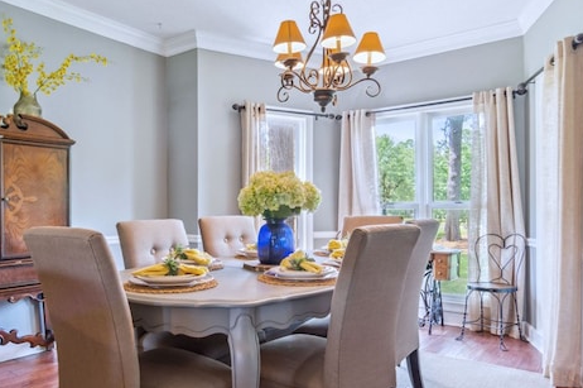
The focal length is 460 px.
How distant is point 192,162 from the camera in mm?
4167

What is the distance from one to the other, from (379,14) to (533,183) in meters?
1.87

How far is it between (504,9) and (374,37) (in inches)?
72.5

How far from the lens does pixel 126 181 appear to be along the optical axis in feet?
13.0

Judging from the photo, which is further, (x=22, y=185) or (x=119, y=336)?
(x=22, y=185)

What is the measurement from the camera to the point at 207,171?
4198 millimetres

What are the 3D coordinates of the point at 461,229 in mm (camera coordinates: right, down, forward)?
(1574, 336, 4391)

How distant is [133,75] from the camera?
4.09 meters

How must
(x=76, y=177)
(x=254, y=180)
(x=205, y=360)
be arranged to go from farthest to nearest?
(x=76, y=177) > (x=254, y=180) > (x=205, y=360)

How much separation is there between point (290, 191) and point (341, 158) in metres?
2.63

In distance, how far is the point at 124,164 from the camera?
13.0 feet

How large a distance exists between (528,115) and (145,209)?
341 centimetres

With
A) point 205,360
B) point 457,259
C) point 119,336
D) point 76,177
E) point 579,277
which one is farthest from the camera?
point 457,259

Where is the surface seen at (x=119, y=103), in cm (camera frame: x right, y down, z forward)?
(-152, -80, 395)

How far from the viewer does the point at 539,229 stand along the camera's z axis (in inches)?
135

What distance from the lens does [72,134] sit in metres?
3.57

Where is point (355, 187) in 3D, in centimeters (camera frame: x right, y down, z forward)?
(64, -6, 470)

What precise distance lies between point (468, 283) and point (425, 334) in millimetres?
580

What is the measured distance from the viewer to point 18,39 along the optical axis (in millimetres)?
3240

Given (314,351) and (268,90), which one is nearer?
(314,351)

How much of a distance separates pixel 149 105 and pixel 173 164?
0.59m

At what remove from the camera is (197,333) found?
1.53 metres

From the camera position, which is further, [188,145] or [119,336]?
[188,145]
